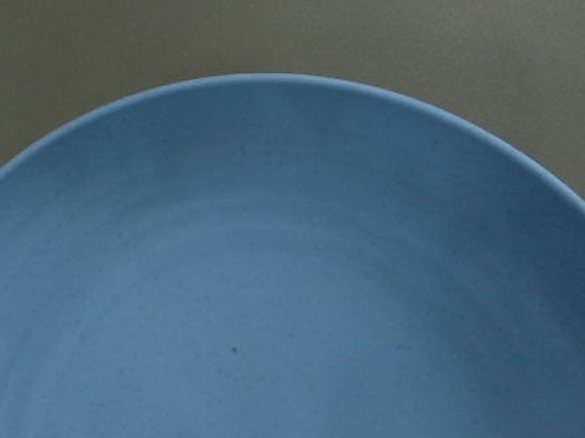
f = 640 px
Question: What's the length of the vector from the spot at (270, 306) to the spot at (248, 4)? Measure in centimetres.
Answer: ~9.8 cm

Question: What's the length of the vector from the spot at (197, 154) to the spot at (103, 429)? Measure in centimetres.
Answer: ~8.4 cm

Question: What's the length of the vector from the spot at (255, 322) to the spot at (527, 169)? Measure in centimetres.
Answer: ~8.5 cm

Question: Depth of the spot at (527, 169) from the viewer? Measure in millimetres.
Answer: ~170 mm

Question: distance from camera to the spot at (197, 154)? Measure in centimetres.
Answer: ~18.3 cm

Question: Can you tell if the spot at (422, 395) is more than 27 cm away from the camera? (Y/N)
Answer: N

